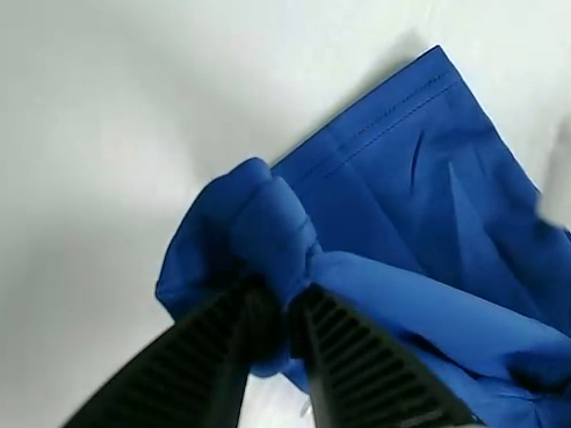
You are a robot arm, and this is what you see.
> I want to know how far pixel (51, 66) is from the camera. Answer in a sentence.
Looking through the camera, pixel (51, 66) is about 0.262m away.
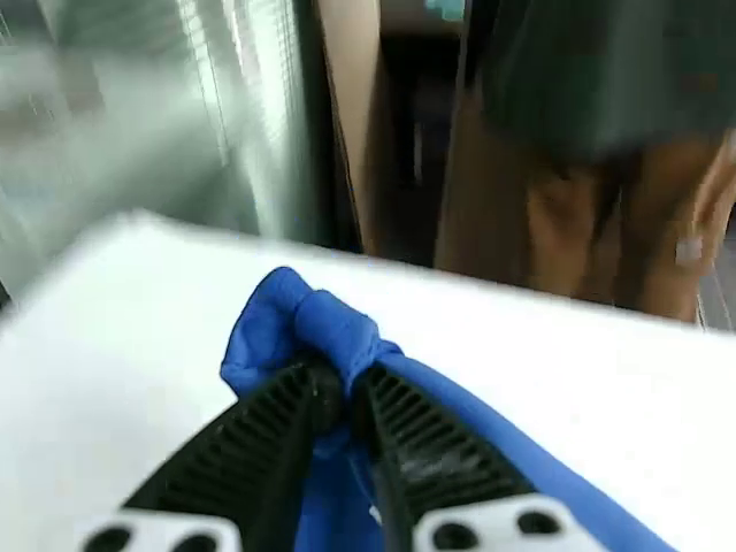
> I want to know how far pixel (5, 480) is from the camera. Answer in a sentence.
Looking through the camera, pixel (5, 480) is about 0.423m away.
